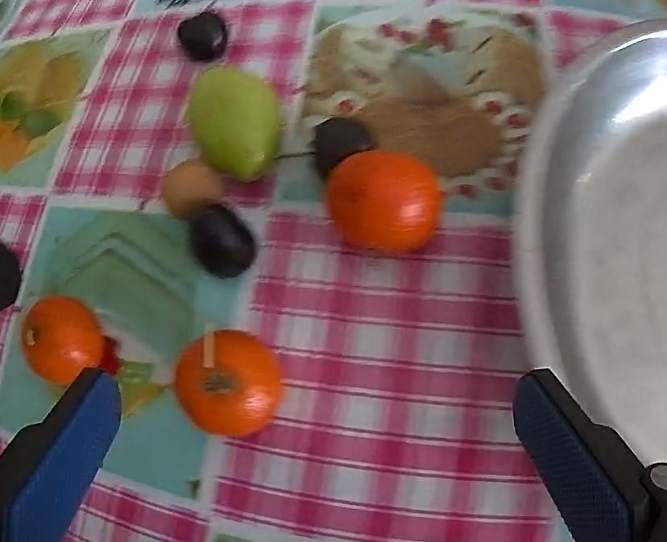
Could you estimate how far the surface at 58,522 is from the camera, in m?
0.072 m.
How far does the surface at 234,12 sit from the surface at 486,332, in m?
0.209 m.
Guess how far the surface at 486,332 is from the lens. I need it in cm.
17.3 cm.
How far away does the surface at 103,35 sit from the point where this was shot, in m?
0.257 m.
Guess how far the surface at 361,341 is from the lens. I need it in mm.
179 mm.
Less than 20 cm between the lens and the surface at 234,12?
Nope.
